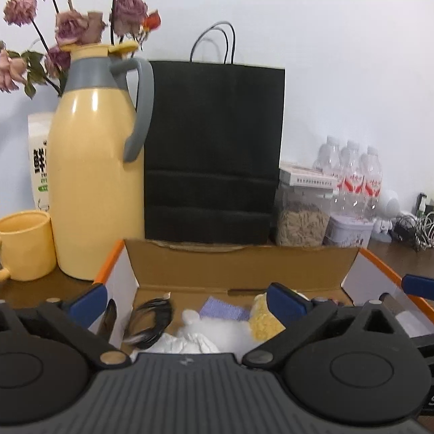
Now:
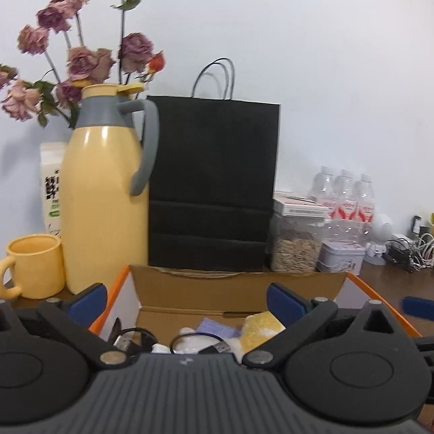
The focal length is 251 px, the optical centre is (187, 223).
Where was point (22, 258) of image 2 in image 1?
[9, 237]
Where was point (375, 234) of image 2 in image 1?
[382, 210]
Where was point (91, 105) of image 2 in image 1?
[80, 67]
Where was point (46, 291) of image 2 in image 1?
[37, 272]
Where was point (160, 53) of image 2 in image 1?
[155, 13]
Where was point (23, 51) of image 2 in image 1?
[10, 22]
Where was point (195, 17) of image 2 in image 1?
out of view
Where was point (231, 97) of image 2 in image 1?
[232, 61]
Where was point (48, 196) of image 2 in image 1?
[37, 169]
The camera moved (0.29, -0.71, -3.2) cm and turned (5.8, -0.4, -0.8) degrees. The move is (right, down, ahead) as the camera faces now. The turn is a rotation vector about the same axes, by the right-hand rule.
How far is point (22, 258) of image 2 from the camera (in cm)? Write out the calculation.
In image 1: (9, 237)
Lens distortion: too large to triangulate
Depth ≈ 30.1 cm
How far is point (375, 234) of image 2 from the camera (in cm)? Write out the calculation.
In image 1: (382, 210)
Lens distortion: too large to triangulate
Depth ≈ 52.0 cm
